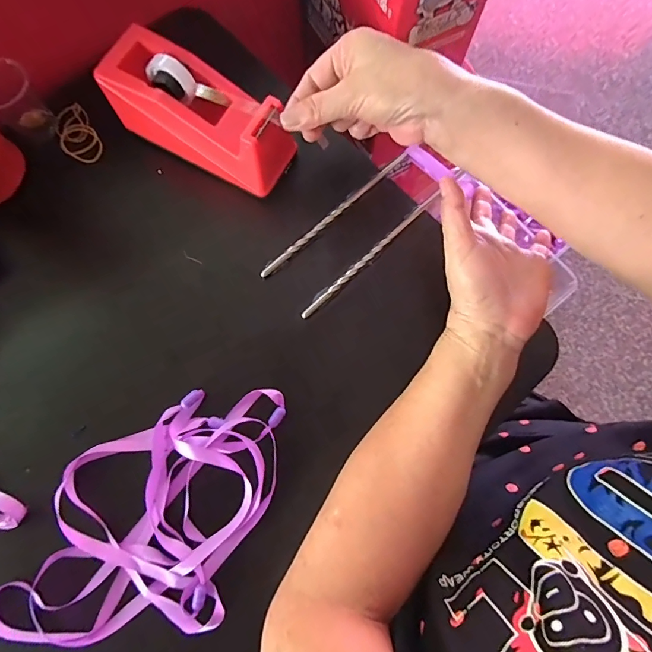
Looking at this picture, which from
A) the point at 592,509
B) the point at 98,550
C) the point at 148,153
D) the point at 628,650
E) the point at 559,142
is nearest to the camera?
the point at 628,650

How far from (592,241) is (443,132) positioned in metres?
0.13

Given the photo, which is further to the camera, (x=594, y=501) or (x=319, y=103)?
(x=319, y=103)

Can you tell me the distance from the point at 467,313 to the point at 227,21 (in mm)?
445

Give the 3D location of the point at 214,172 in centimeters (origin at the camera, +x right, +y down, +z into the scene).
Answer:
(-9.9, -13.6, 37.7)

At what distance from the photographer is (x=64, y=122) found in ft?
1.32

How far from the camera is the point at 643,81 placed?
1.40 metres

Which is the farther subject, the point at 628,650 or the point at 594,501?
the point at 594,501

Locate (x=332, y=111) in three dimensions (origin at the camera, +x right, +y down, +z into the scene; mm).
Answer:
(4, -152, 301)

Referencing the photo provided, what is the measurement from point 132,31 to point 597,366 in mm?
1238

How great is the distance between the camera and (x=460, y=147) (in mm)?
295

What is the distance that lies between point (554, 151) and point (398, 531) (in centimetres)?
26.1

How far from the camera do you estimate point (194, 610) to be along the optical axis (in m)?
0.30

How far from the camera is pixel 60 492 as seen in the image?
0.31 meters

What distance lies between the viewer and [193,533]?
30.9cm

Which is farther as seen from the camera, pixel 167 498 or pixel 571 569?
pixel 167 498

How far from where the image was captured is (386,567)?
249mm

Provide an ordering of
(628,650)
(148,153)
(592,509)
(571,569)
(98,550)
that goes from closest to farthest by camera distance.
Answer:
(628,650) → (571,569) → (592,509) → (98,550) → (148,153)

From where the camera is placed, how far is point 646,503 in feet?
0.74

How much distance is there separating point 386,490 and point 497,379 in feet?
0.37

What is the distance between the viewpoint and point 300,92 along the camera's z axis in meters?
0.32

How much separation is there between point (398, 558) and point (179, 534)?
16.0cm

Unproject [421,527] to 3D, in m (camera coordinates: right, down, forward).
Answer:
(0.060, 0.125, 0.265)
